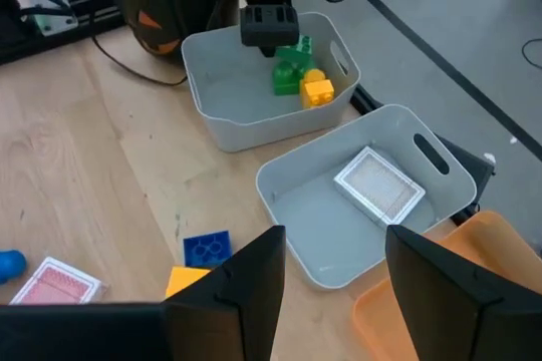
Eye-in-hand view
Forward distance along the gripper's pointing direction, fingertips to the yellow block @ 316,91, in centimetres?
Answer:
around 30.3 cm
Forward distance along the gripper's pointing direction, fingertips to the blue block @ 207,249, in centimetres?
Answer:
around 19.8 cm
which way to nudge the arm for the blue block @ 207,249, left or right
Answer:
left
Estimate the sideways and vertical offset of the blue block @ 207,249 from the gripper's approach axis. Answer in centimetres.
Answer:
left by 11.2 cm / down by 13.0 cm
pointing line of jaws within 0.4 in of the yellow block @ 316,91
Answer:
nope
